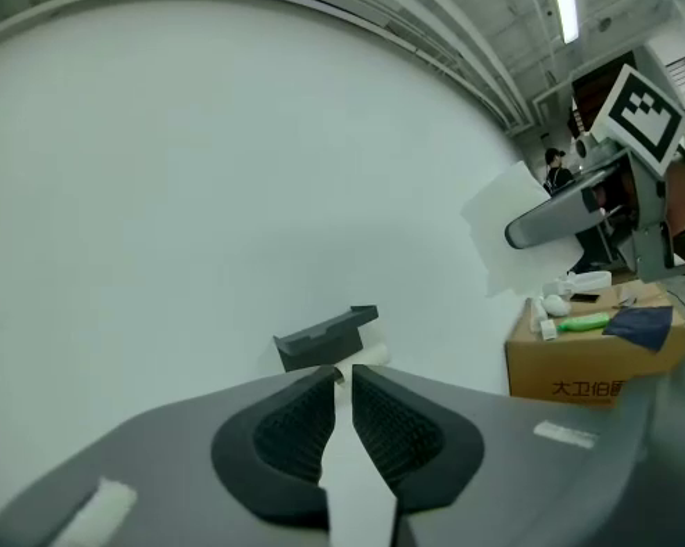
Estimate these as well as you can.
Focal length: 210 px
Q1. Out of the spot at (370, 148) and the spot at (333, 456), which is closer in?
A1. the spot at (333, 456)

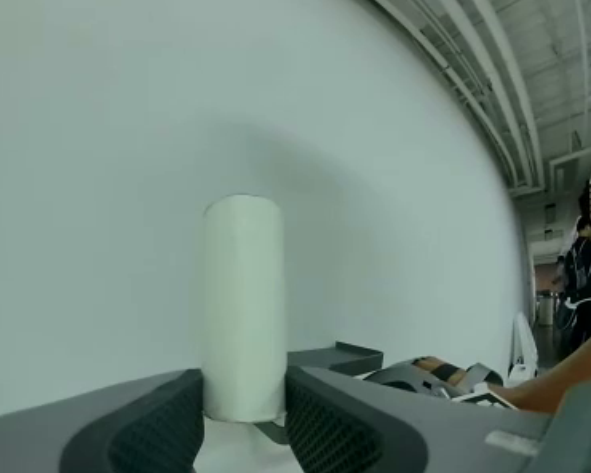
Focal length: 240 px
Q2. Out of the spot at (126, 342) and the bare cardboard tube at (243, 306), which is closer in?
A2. the bare cardboard tube at (243, 306)

